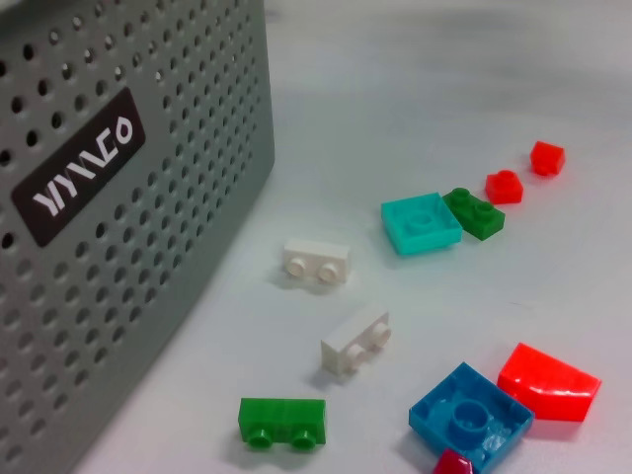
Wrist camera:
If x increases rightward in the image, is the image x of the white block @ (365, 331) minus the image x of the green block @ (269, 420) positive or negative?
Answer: Positive.
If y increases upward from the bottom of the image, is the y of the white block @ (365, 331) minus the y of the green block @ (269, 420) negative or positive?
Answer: Positive.
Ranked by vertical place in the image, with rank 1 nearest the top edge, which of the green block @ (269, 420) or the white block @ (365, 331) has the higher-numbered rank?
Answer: The green block.
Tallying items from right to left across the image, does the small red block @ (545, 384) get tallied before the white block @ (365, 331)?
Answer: Yes.
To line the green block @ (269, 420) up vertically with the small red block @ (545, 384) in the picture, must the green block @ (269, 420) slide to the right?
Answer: Yes.
